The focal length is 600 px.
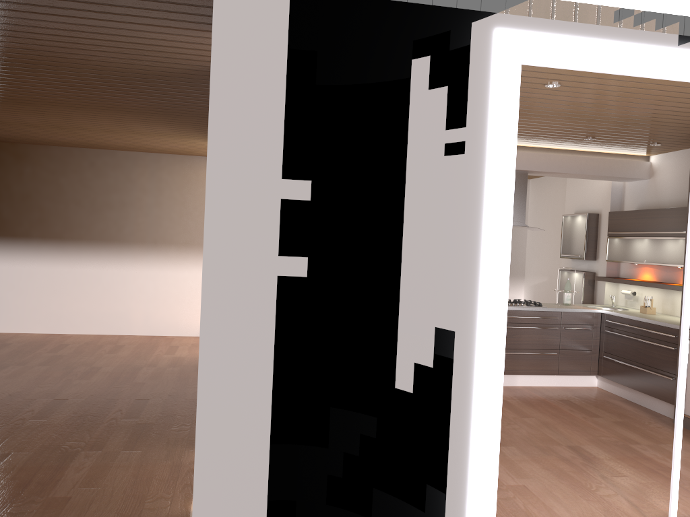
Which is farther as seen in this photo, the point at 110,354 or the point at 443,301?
the point at 110,354

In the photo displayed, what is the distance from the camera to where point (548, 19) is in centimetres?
297

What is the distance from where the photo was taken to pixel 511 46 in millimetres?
2963

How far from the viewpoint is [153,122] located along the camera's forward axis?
20.8 feet

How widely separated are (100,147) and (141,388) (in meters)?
4.07

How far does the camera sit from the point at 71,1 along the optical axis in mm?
3043

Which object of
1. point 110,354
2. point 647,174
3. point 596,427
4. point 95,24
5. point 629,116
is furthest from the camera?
point 110,354

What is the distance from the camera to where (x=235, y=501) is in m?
2.79

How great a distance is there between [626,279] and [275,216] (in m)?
5.40

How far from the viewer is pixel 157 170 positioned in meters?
8.80

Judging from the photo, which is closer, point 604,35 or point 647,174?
point 604,35

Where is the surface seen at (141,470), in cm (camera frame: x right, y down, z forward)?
(-132, 137, 387)

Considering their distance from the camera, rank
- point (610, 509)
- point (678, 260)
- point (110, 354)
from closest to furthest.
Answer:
point (610, 509) → point (678, 260) → point (110, 354)

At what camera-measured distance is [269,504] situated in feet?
9.25

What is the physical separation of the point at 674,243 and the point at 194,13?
5188mm

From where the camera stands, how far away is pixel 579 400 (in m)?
6.22

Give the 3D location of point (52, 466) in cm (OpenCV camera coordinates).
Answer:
(-189, 135, 387)

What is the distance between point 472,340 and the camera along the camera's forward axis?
296cm

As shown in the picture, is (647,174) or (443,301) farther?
(647,174)

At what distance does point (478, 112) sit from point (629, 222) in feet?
15.2

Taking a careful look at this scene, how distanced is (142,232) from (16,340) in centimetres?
220

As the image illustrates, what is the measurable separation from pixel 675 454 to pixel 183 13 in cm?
353

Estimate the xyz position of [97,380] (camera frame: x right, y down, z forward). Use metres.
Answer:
(-2.53, 1.25, 6.10)
